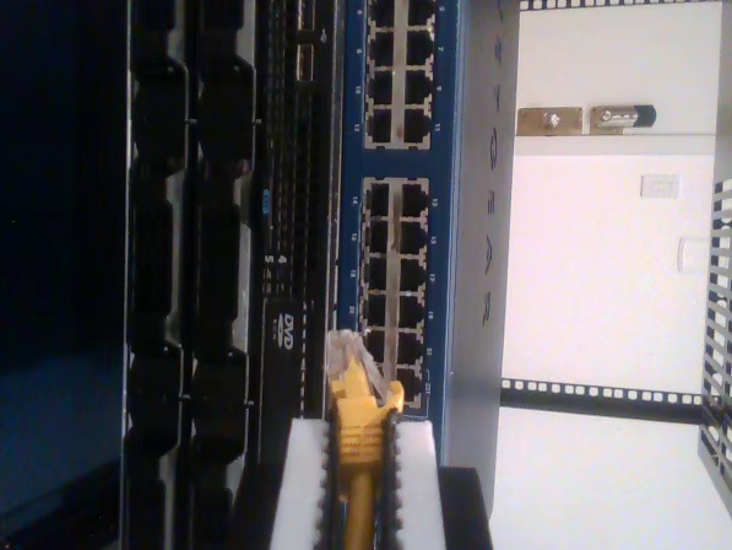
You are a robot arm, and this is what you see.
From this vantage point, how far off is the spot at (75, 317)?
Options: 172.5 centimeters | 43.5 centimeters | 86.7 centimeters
43.5 centimeters
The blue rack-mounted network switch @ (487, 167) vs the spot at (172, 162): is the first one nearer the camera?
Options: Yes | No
No
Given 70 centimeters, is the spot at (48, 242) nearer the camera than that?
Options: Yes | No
Yes
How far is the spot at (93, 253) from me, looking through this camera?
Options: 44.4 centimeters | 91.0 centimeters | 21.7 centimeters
44.4 centimeters
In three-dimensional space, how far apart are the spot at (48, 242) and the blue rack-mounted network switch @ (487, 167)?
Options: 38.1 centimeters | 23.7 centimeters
23.7 centimeters
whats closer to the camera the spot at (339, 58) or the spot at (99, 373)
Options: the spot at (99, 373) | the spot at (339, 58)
the spot at (339, 58)
